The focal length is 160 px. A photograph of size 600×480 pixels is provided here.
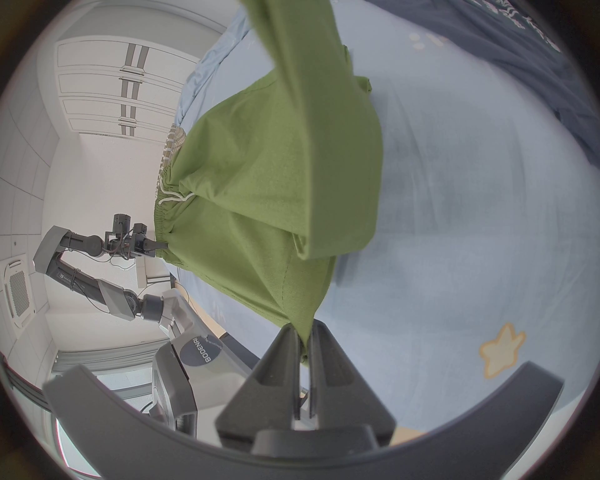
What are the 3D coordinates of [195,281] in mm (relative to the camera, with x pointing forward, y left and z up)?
(320, 232, -92)

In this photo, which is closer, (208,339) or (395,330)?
(395,330)

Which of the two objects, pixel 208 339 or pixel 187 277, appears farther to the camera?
pixel 187 277

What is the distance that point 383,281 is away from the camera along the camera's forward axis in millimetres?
94

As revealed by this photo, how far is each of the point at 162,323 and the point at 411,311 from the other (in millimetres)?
601

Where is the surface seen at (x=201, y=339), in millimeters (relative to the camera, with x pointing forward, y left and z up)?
(242, 180, -182)

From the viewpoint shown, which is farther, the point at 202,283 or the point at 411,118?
the point at 202,283

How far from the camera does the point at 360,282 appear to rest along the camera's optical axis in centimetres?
10.3

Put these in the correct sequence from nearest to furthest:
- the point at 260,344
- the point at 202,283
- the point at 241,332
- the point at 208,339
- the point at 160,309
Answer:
the point at 260,344 → the point at 241,332 → the point at 208,339 → the point at 202,283 → the point at 160,309

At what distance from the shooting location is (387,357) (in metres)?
0.087

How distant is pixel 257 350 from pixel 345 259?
16.9cm

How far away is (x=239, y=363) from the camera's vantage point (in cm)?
20.0

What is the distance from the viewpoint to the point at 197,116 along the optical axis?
0.432m

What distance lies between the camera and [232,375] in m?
0.176

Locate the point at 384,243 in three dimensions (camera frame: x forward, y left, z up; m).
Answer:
(0.094, -0.053, -0.002)

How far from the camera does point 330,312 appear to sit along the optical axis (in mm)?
117

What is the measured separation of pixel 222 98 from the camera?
285 millimetres

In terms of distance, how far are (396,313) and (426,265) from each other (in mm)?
35

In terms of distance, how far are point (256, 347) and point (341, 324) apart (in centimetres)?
13.2

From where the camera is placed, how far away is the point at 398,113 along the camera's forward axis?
8.3 centimetres

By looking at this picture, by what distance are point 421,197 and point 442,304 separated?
0.208 ft

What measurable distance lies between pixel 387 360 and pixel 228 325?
0.732ft

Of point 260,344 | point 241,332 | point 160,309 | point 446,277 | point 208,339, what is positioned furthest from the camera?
point 160,309
